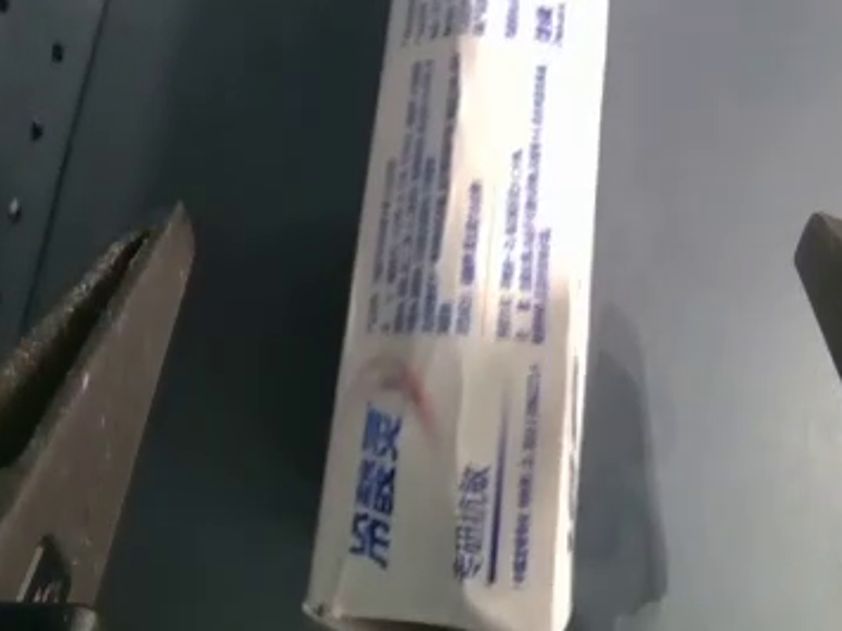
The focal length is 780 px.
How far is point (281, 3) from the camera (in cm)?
22.9
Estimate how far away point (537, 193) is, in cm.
13.5
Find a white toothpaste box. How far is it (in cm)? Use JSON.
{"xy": [447, 511], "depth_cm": 12.2}
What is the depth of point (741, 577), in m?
0.164
